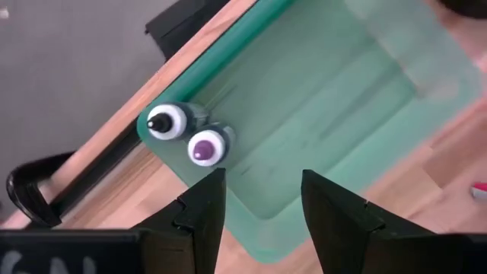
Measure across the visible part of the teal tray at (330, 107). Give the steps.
Actual size ~ 22.9 cm
Edges: (239, 19), (373, 180)
Apparent size = sqrt((373 - 239)**2 + (180 - 19)**2) = 209 px
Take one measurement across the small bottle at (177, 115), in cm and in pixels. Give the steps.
Actual size ~ 2.8 cm
Edges: (176, 103), (179, 138)
Apparent size = sqrt((179 - 176)**2 + (138 - 103)**2) = 35 px
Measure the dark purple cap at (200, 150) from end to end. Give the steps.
Actual size ~ 1.5 cm
Edges: (193, 150), (214, 150)
Apparent size = 214 - 193 = 21 px
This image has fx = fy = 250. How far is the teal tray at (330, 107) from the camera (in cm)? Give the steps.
Depth = focal length * actual size / apparent size = 250 * 22.9 / 209 = 27.4 cm
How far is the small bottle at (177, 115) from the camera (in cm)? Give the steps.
Depth = focal length * actual size / apparent size = 250 * 2.8 / 35 = 20.0 cm
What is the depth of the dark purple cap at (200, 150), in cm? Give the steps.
Depth = focal length * actual size / apparent size = 250 * 1.5 / 21 = 17.9 cm
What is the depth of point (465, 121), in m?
0.27
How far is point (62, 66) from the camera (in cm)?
105.6
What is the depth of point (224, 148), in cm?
20.2
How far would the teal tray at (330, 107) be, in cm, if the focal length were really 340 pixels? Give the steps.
Depth = focal length * actual size / apparent size = 340 * 22.9 / 209 = 37.3 cm
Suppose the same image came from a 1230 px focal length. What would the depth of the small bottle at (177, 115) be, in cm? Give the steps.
Depth = focal length * actual size / apparent size = 1230 * 2.8 / 35 = 98.4 cm
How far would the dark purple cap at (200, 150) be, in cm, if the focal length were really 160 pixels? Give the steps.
Depth = focal length * actual size / apparent size = 160 * 1.5 / 21 = 11.4 cm
